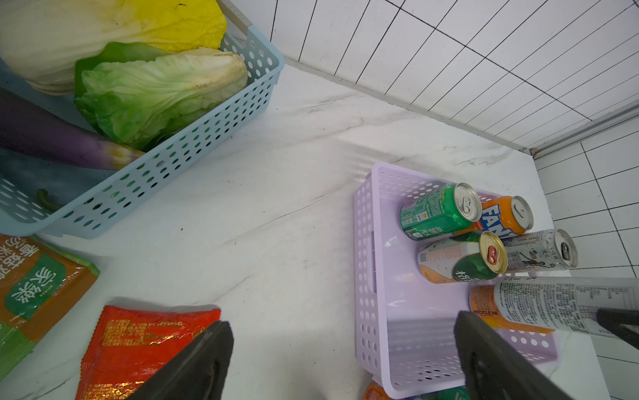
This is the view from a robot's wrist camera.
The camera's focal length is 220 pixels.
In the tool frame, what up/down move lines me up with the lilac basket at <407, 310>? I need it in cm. down 21.5
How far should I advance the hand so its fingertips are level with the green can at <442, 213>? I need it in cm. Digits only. 20.6
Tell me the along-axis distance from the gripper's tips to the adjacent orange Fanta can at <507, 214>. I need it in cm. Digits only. 24.0
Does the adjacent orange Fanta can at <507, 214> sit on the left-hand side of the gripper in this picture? No
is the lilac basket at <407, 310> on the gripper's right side Yes
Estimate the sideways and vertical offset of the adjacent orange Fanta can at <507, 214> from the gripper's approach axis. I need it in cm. right 27.5; down 8.8
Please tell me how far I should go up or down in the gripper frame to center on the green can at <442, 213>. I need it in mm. down 66
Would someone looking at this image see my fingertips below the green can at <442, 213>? Yes
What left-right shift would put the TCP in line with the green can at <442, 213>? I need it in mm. right 155
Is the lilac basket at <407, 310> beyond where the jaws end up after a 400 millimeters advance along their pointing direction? No
